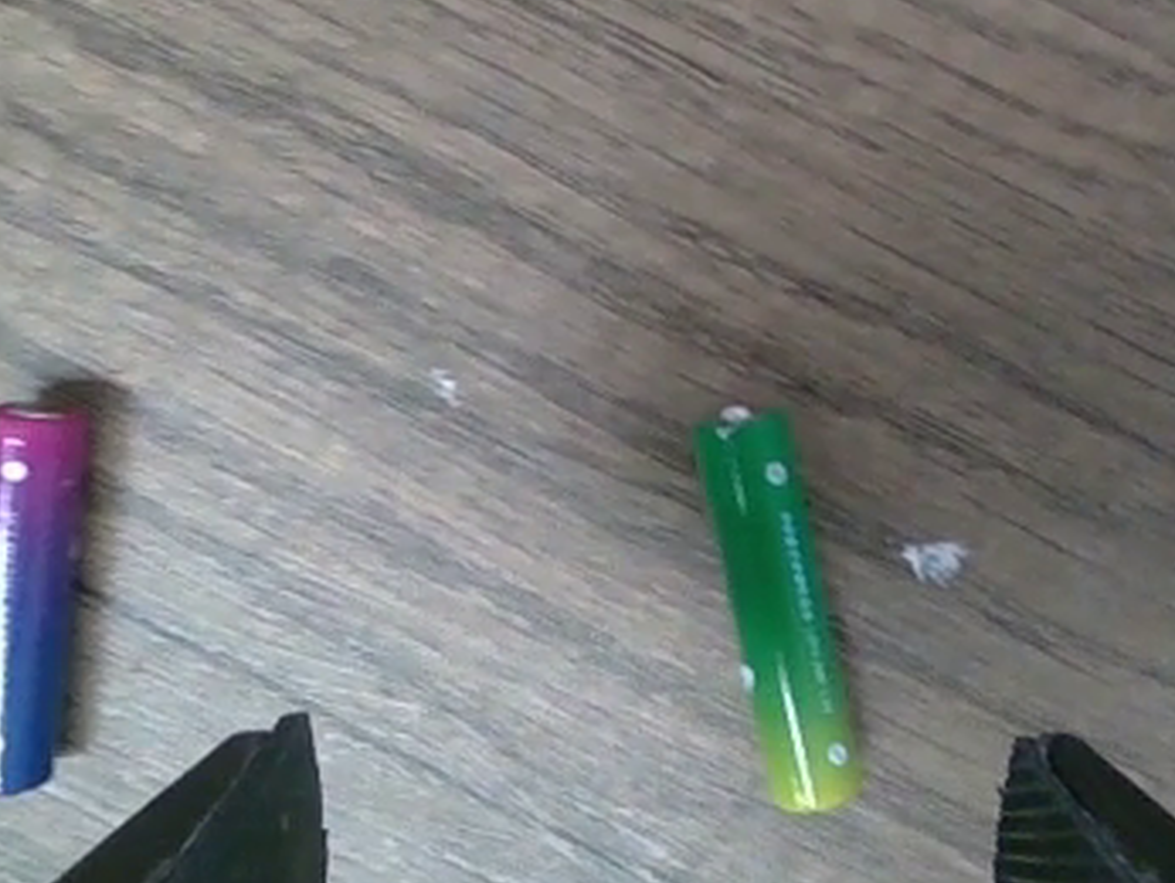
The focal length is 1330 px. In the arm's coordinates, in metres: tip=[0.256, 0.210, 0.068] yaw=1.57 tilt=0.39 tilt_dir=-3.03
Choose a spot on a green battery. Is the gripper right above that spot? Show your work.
Green battery: at (745, 449)
Spot straight below the gripper: (708, 619)
Offset right in the picture ≈ 0.005 m
Offset up in the picture ≈ 0.021 m
Picture right, in the arm's axes = (cos(yaw), sin(yaw)) = (cos(1.57), sin(1.57)) = (0.001, 1.000)
Picture up, in the arm's axes = (-sin(yaw), cos(yaw)) = (-1.000, 0.001)
Move = offset right × picture right + offset up × picture up = 0.005 × (0.001, 1.000) + 0.021 × (-1.000, 0.001) = (-0.021, 0.005) m
Goal = tip + move = (0.256, 0.210) + (-0.021, 0.005) = (0.235, 0.215) m
Distance to move = √((-0.021)² + 0.005²) = 0.022 m
Lined up (within 0.02 m)? 0.022 ≥ 0.02, so no
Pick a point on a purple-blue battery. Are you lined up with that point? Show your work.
Purple-blue battery: at (35, 477)
Spot straight below the gripper: (708, 619)
Offset right in the picture ≈ -0.072 m
Offset up in the picture ≈ 0.017 m
Picture right, in the arm's axes = (cos(yaw), sin(yaw)) = (cos(1.57), sin(1.57)) = (0.001, 1.000)
Picture up, in the arm's axes = (-sin(yaw), cos(yaw)) = (-1.000, 0.001)
Move = offset right × picture right + offset up × picture up = -0.072 × (0.001, 1.000) + 0.017 × (-1.000, 0.001) = (-0.017, -0.072) m
Goal = tip + move = (0.256, 0.210) + (-0.017, -0.072) = (0.239, 0.138) m
Distance to move = √((-0.017)² + (-0.072)²) = 0.074 m
Lined up (within 0.02 m)? 0.074 ≥ 0.02, so no
